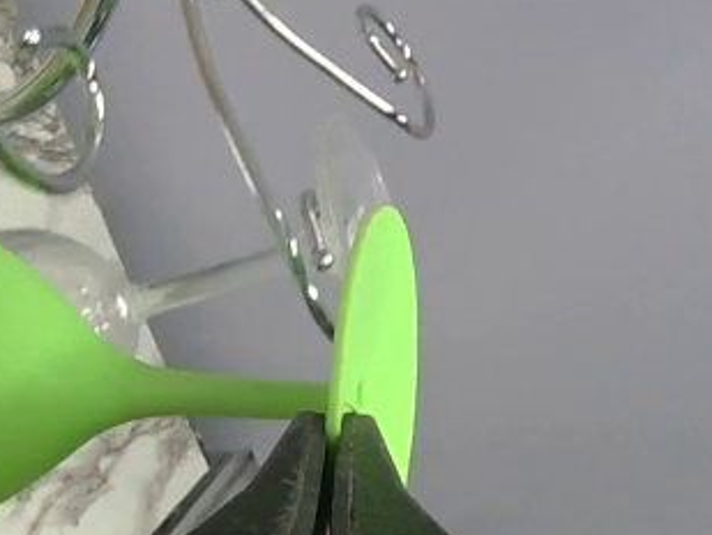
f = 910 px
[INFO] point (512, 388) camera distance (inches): 27.2
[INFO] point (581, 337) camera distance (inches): 25.8
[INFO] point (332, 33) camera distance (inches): 25.2
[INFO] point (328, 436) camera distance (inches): 5.1
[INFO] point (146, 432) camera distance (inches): 27.1
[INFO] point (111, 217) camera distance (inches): 29.1
